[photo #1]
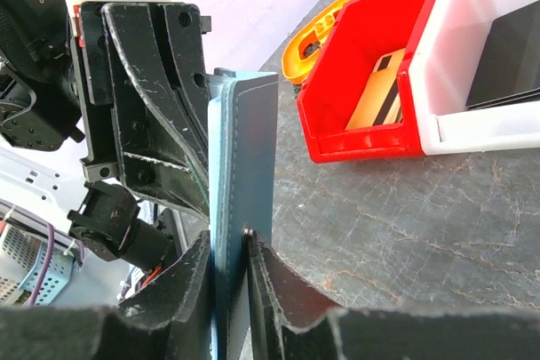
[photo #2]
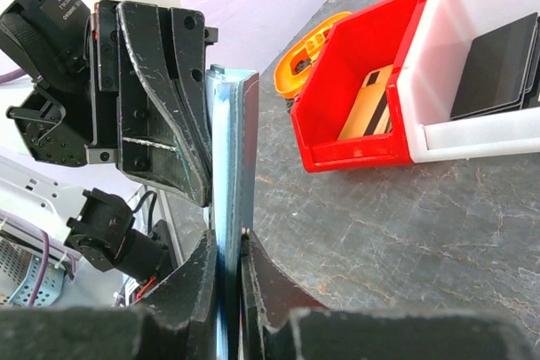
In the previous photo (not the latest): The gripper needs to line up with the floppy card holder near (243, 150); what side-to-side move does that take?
Right by 0.5 centimeters
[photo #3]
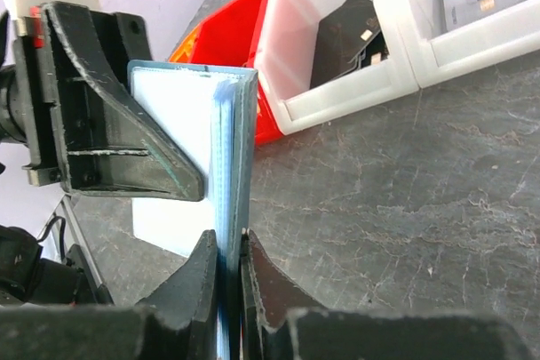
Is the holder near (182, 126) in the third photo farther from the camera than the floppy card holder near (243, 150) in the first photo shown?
Yes
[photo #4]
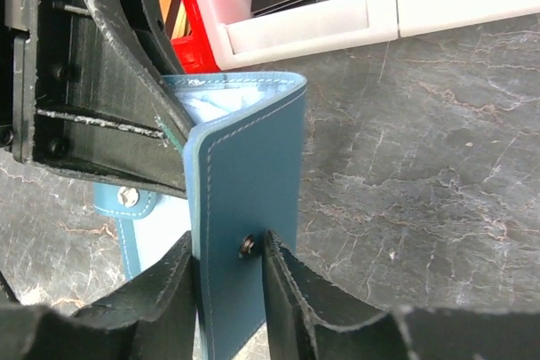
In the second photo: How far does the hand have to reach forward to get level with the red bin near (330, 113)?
25.9 centimeters
